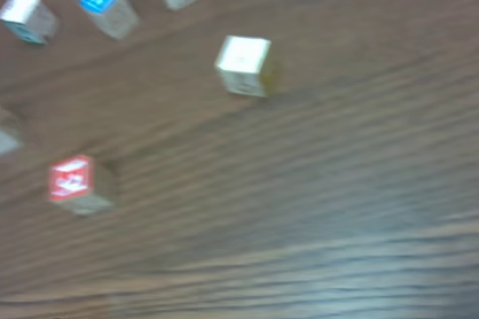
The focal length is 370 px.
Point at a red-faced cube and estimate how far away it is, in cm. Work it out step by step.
Location: (81, 181)
Endpoints: (82, 155), (82, 214)
Span in pixels = 214 - 155 = 59 px
True span ≈ 4.4 cm
Distance from the camera = focal length * true span / span in pixels = 370 * 4.4 / 59 = 27.6 cm
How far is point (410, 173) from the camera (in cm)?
23.2
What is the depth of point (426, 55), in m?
0.26
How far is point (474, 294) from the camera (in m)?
0.20
